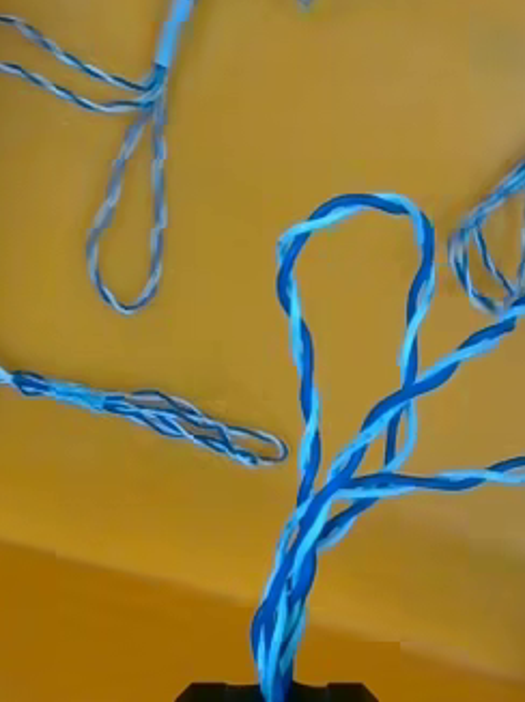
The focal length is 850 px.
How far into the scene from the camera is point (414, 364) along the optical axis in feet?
0.88

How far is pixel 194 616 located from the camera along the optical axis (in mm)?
290

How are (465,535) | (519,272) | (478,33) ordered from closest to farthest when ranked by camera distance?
(478,33), (519,272), (465,535)

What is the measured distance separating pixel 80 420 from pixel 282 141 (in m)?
0.11

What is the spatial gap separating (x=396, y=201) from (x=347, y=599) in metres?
0.14

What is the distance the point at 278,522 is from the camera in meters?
0.29

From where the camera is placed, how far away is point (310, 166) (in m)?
0.25

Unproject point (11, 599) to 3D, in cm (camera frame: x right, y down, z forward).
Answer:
(-7.7, 7.6, 26.8)

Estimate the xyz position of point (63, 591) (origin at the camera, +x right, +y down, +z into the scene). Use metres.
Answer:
(-0.064, 0.077, 0.280)

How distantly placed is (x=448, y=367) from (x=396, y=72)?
0.09 meters

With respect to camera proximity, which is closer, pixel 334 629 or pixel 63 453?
pixel 63 453

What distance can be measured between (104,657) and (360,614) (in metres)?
0.09

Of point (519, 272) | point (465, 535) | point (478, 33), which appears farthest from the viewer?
point (465, 535)

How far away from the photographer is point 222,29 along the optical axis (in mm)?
232

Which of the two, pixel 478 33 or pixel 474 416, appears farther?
pixel 474 416

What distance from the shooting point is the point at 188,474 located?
280 millimetres

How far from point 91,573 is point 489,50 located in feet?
0.68

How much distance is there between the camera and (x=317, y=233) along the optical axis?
0.25m

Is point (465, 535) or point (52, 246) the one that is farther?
point (465, 535)

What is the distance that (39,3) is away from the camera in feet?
0.75

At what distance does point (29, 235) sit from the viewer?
250 mm

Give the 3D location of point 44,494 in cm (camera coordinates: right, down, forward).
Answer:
(-7.1, 4.6, 28.1)

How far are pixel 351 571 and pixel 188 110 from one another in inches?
6.43
